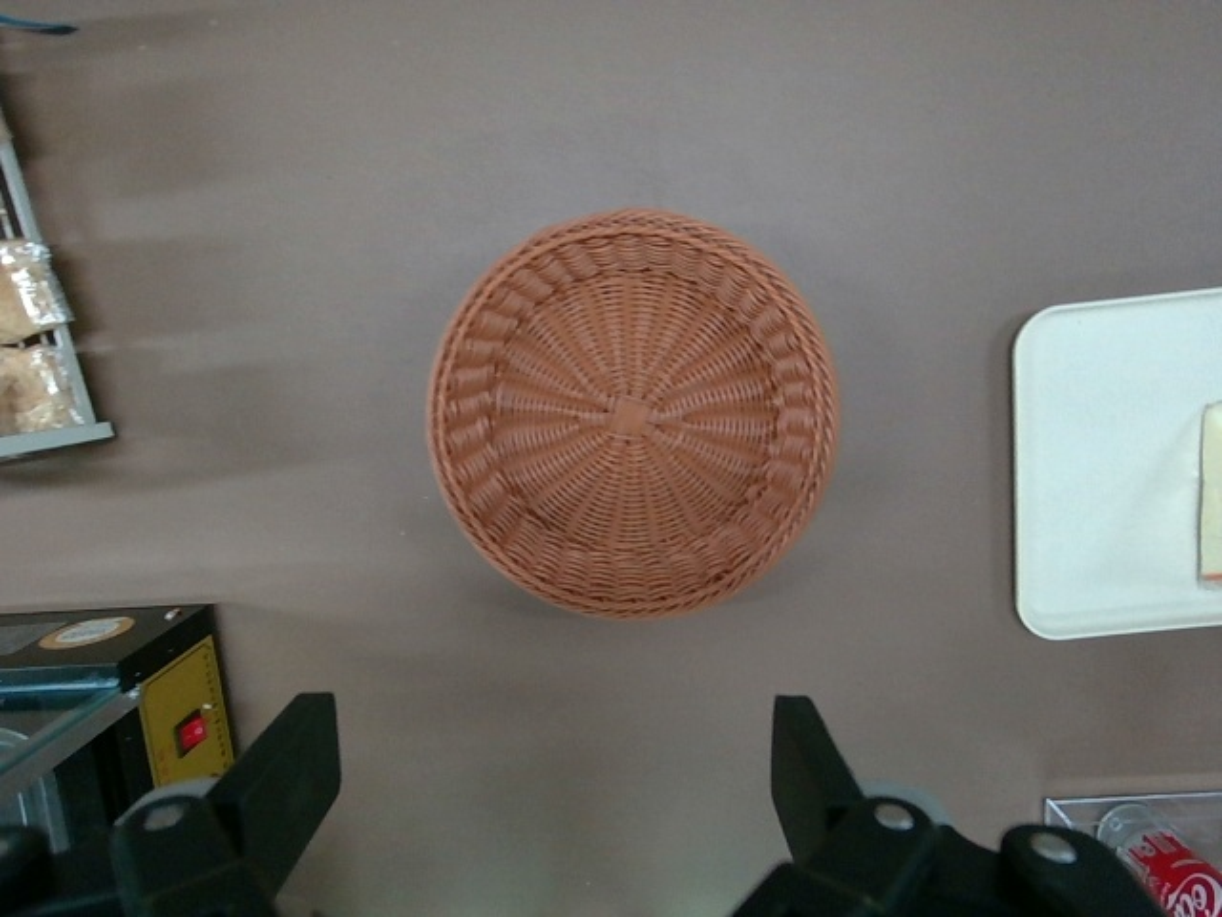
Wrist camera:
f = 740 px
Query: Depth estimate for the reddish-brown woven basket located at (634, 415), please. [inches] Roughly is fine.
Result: The reddish-brown woven basket located at (634, 415) is at a depth of 22 inches.
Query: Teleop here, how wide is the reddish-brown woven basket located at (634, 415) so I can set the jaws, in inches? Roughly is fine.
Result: Edge to edge, the reddish-brown woven basket located at (634, 415) spans 11 inches.
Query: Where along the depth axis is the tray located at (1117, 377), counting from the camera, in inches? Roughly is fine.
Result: From where the picture was taken, the tray located at (1117, 377) is about 22 inches away.
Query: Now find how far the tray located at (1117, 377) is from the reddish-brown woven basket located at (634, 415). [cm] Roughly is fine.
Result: The tray located at (1117, 377) lies at a distance from the reddish-brown woven basket located at (634, 415) of about 37 centimetres.
